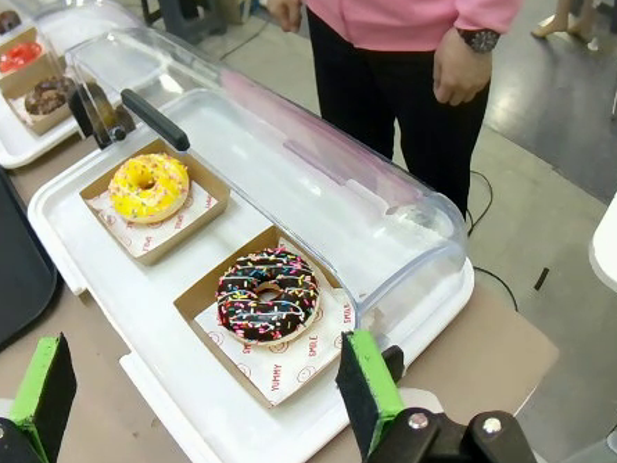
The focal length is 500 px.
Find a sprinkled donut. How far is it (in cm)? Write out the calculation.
Location: (268, 298)
Opposite edges: (219, 322), (313, 271)
Size in pixels = √((313 − 219)² + (322 − 271)²) = 107 px
Real size ≈ 9.7 cm
Distance from the camera = focal length × real size / size in pixels = 500 × 9.7 / 107 = 45.3 cm
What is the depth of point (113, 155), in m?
0.637
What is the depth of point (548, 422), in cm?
103.7
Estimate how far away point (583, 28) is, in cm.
197.7
